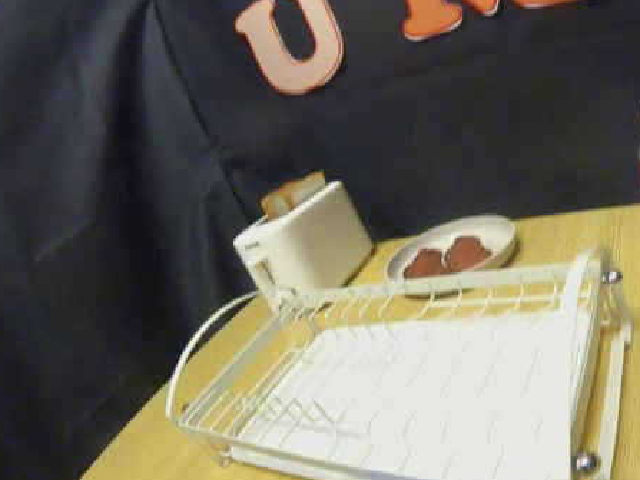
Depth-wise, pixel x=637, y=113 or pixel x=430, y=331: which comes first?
Pixel x=430, y=331.
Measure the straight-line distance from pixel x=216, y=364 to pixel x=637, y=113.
76.6 centimetres.
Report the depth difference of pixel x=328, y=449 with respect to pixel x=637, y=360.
8.5 centimetres.
